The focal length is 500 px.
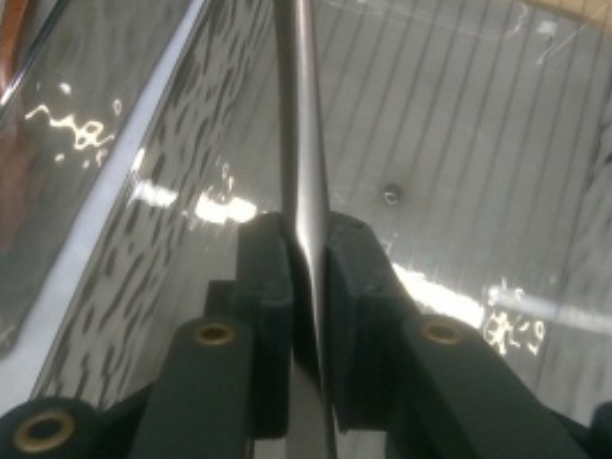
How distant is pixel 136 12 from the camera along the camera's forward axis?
6.97 inches

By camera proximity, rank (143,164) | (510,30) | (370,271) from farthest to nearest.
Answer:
(510,30) → (143,164) → (370,271)

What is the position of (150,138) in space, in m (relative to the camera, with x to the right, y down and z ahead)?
(-0.042, -0.025, 0.130)

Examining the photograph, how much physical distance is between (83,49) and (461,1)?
0.545ft

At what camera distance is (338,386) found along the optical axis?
0.085 metres

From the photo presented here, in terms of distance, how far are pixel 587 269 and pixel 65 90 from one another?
0.195 meters

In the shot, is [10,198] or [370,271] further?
[10,198]

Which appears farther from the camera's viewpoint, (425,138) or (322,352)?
(425,138)

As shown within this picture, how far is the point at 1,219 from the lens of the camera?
147 mm

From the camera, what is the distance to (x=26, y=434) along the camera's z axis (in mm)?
54

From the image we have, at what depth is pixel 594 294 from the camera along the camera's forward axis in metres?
0.185

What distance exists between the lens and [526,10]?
23.0 centimetres

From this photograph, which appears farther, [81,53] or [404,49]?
[404,49]

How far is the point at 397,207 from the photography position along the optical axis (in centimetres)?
20.9

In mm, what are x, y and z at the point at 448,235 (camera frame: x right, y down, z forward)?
(57, 2, 208)

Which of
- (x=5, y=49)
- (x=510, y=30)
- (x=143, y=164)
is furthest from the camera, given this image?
(x=510, y=30)

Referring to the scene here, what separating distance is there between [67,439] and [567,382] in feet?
0.583

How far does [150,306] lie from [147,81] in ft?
0.318

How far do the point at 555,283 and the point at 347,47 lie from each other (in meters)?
0.130

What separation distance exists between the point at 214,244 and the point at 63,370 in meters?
0.095

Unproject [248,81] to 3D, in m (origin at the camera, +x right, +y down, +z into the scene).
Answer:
(-0.025, -0.064, 0.214)

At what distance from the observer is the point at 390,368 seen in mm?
78

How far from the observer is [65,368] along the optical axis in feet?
0.370
